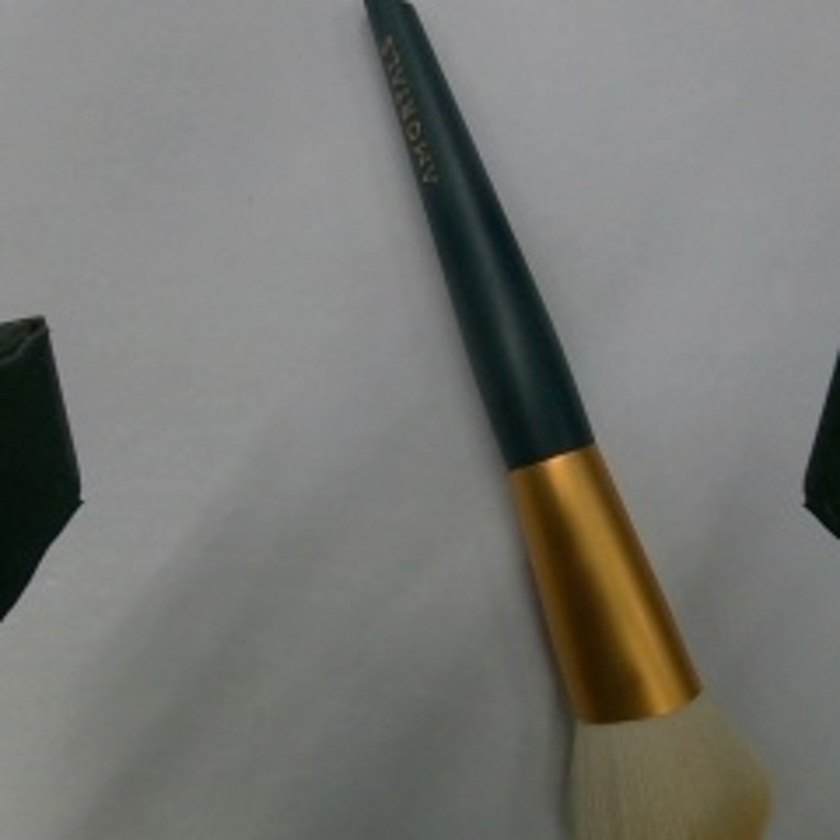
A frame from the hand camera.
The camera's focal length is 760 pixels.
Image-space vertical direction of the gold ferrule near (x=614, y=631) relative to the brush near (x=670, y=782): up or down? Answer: up
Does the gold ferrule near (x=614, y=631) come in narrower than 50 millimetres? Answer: yes
